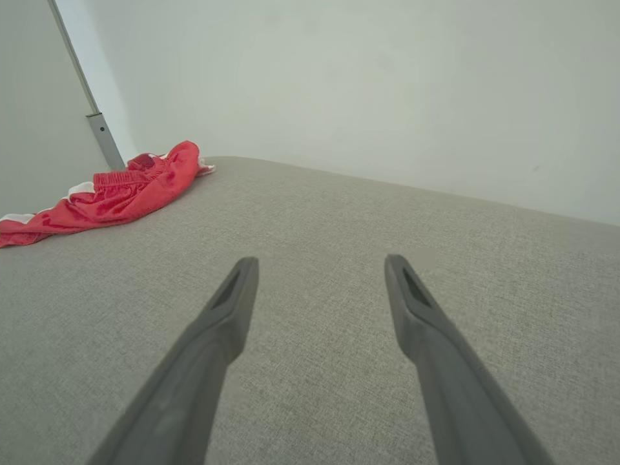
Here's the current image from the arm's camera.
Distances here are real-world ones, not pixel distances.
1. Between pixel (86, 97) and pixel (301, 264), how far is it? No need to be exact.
My estimate is 106 cm.
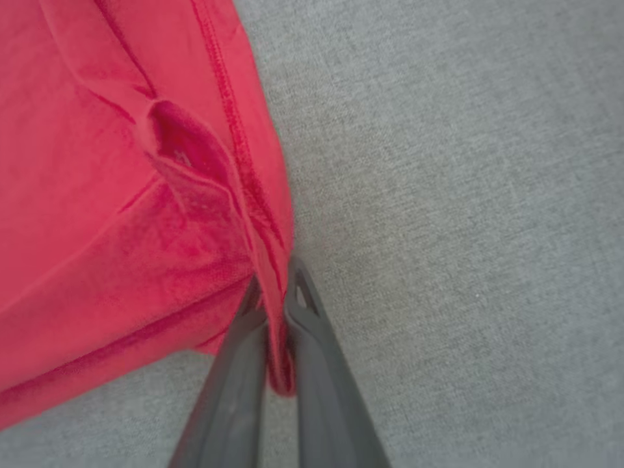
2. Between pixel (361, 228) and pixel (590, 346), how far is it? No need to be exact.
My estimate is 8 cm.
